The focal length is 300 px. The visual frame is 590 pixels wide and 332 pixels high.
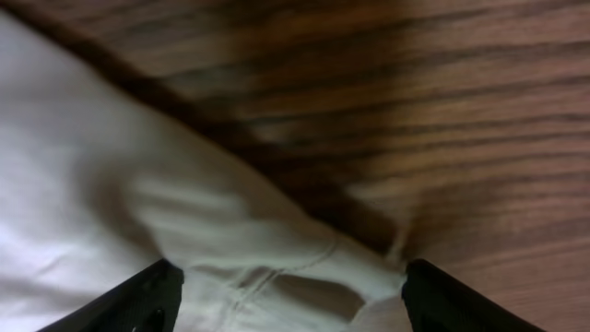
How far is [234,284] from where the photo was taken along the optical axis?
0.10 m

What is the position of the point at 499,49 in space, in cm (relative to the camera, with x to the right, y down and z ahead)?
(4.8, -2.7, 6.9)

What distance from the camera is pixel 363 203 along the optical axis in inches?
3.52

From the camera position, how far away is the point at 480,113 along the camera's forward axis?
0.08m

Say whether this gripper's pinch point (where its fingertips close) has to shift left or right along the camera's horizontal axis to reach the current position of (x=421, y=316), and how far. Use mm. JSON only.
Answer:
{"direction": "right", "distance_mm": 37}

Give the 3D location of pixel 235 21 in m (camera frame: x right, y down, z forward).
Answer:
(-0.012, -0.031, 0.065)

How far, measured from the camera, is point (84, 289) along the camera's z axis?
0.10 meters

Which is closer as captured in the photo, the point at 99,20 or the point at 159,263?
the point at 99,20

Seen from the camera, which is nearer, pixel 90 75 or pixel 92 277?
pixel 90 75

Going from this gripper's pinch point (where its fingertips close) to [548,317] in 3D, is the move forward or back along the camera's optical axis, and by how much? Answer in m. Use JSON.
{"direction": "forward", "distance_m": 0.024}

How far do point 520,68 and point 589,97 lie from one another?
0.02 metres

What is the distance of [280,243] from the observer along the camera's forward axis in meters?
0.09

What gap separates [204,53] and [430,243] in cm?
8.8

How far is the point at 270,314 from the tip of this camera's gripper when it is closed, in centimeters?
2.2

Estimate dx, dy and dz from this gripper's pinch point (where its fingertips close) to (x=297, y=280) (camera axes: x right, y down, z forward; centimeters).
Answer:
(0.2, 0.3, 0.3)

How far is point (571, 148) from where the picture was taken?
0.08 m

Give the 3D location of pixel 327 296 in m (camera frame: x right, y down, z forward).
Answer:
(0.012, 0.045, 0.101)

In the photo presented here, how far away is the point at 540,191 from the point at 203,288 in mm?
109

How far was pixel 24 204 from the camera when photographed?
0.273 ft

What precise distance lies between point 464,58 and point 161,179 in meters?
0.08

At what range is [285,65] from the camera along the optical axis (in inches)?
2.75

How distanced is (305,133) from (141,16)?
0.149 feet

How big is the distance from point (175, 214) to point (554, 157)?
0.352ft

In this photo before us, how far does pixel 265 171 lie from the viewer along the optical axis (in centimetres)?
8.3

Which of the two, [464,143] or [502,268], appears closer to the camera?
[464,143]
